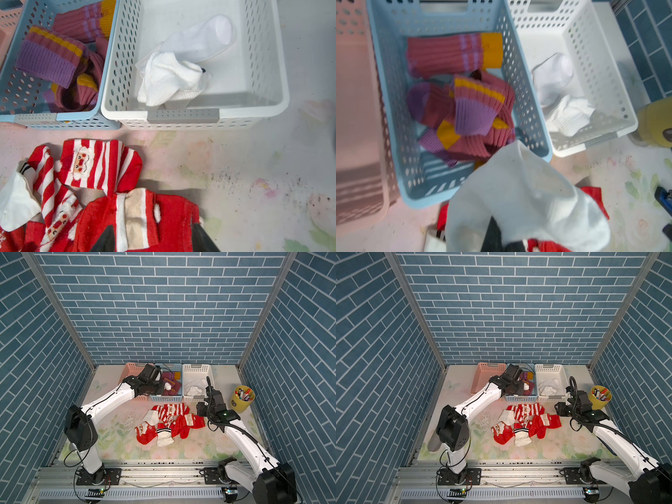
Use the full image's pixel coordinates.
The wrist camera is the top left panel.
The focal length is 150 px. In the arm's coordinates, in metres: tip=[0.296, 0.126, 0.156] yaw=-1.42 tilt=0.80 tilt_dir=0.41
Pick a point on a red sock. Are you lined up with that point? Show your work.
Red sock: pixel (165, 221)
Where the gripper would land, going straight down: (173, 210)
Offset right in the image ≈ -0.013 m
Offset up in the image ≈ -0.015 m
Image right, in the arm's axes = (cos(yaw), sin(yaw)) = (cos(-1.42), sin(-1.42)) = (0.150, -0.989)
Image up, in the arm's axes = (-sin(yaw), cos(yaw)) = (0.989, 0.150)
Move = offset right · image right + offset up · image up = -0.013 · (0.150, -0.989) + (-0.015) · (0.989, 0.150) = (-0.017, 0.011) m
Goal = tip + move = (0.296, 0.126) + (-0.017, 0.011) = (0.279, 0.137) m
Distance to move = √((-0.017)² + 0.011²) = 0.02025 m
Lined up (within 0.02 m)? 0.02025 ≥ 0.02, so no
